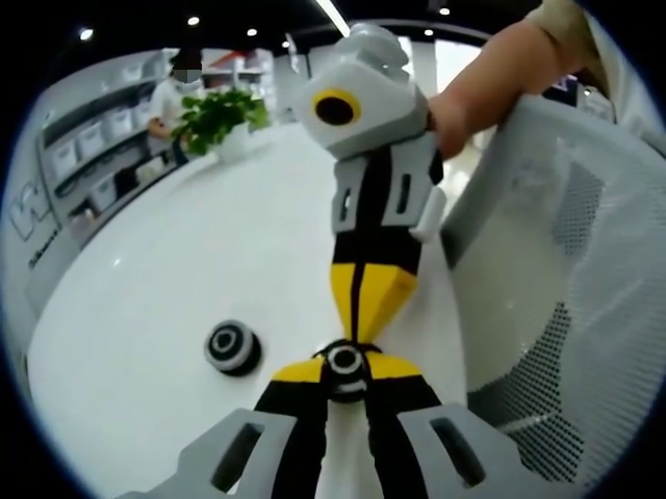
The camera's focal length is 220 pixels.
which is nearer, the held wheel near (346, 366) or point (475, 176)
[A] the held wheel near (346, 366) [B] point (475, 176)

A

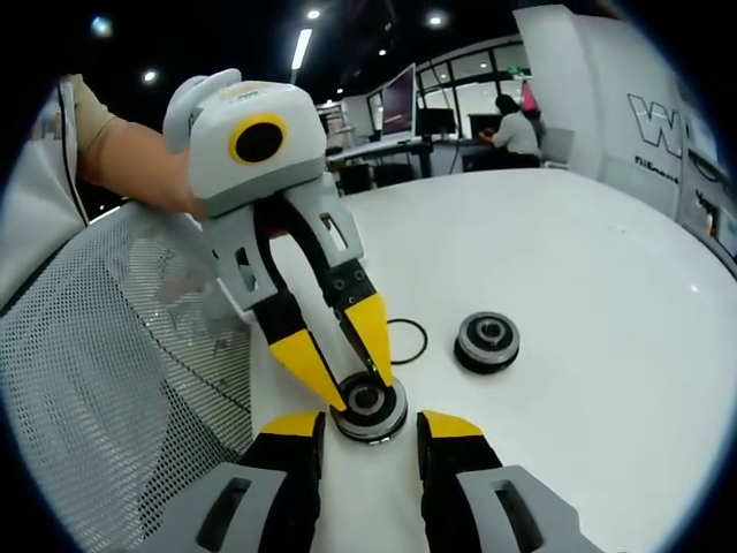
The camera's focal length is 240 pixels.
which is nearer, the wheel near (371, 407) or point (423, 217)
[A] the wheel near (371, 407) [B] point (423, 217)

A

